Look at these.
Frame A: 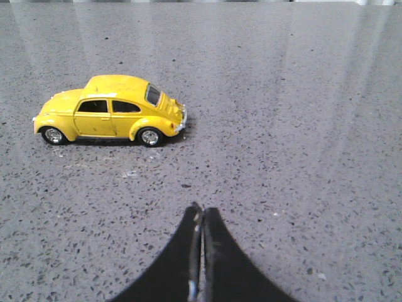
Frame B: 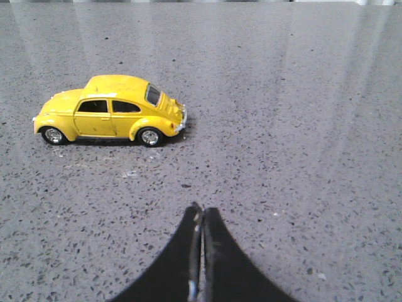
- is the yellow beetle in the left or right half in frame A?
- Left.
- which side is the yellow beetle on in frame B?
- Left.
